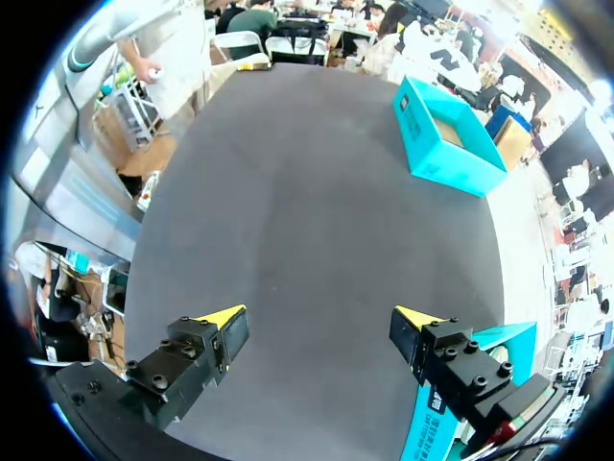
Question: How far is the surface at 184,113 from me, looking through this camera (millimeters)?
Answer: 668 millimeters

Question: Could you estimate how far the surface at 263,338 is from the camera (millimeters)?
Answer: 305 millimeters

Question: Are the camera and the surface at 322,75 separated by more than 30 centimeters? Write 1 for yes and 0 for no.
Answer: 1

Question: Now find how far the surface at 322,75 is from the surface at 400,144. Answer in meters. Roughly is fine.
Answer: 0.45 meters

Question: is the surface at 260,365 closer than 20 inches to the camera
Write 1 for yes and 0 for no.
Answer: 1

